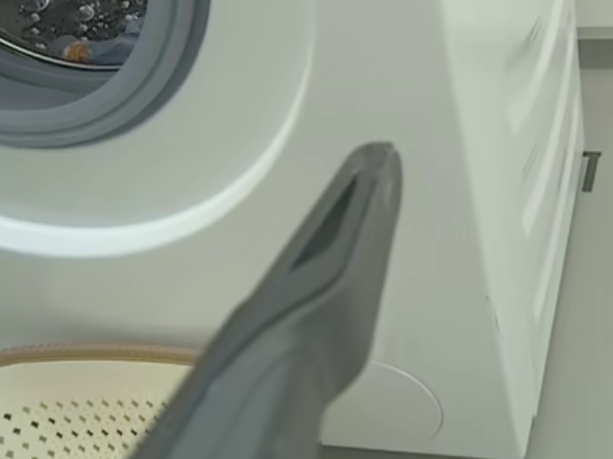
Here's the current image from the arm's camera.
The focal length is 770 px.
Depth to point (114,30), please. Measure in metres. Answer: Approximately 0.577 m.
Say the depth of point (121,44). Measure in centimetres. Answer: Approximately 56.2 cm.
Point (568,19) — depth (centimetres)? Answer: Approximately 66.4 cm.
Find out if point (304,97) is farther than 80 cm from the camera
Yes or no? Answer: No.
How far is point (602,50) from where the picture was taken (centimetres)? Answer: Approximately 101.8 cm.
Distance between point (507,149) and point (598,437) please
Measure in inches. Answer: Approximately 10.2 in.
